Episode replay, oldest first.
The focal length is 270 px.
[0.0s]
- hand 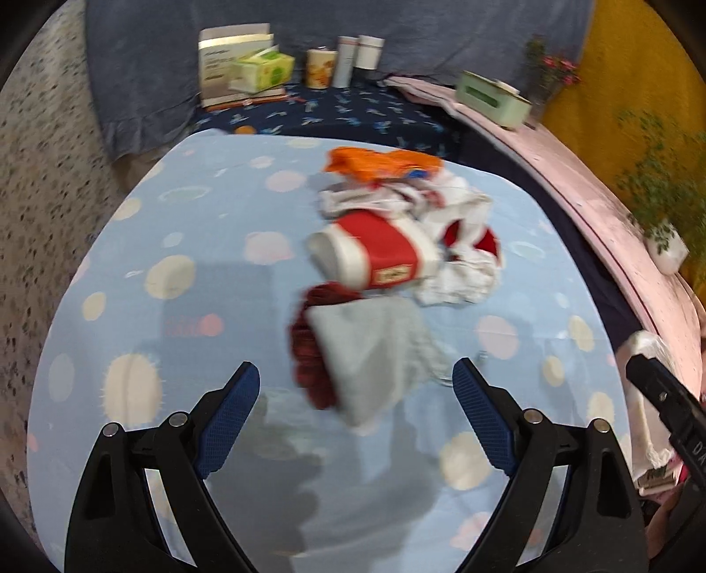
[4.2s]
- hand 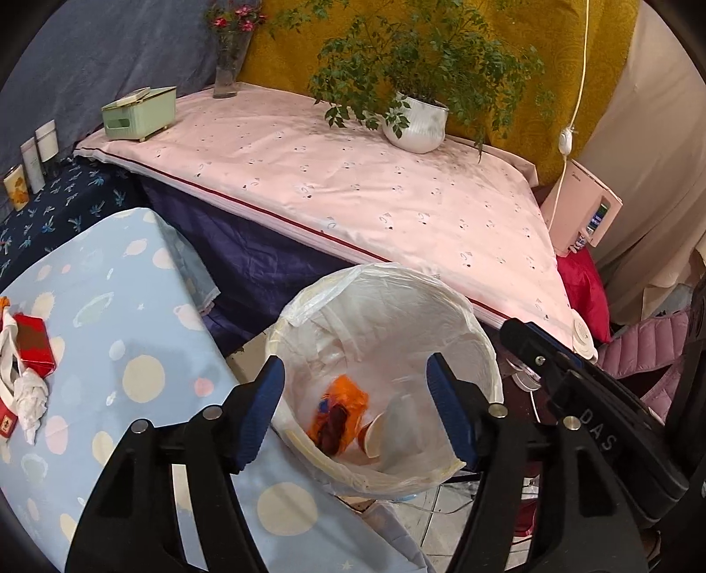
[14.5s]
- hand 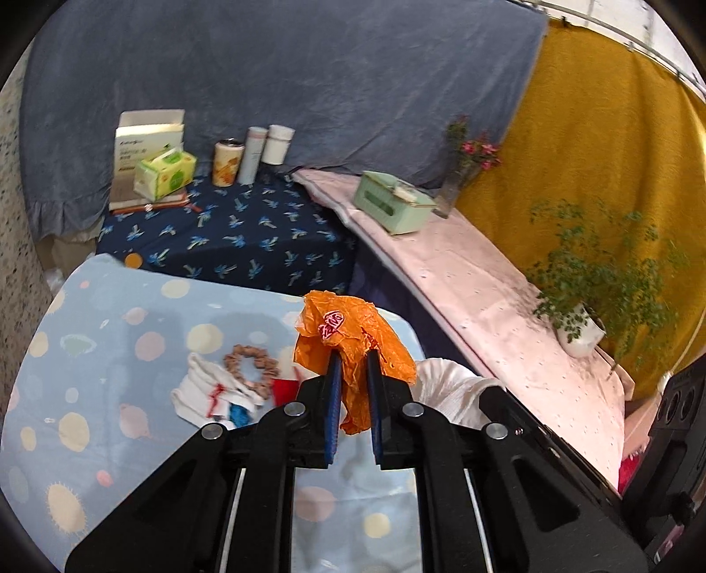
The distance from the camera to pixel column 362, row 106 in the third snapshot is 0.804 m.
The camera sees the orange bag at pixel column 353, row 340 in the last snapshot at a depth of 0.119 m.
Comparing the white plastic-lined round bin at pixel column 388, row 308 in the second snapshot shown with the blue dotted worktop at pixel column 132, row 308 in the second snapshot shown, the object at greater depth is the white plastic-lined round bin.
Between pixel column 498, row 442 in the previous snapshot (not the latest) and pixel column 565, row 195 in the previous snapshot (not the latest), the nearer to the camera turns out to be pixel column 498, row 442 in the previous snapshot (not the latest).
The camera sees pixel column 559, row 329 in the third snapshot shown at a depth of 0.668 m.
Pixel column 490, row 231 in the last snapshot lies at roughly 1.104 m from the camera.
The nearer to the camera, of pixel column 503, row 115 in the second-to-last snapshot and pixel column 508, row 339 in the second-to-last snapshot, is pixel column 508, row 339 in the second-to-last snapshot.
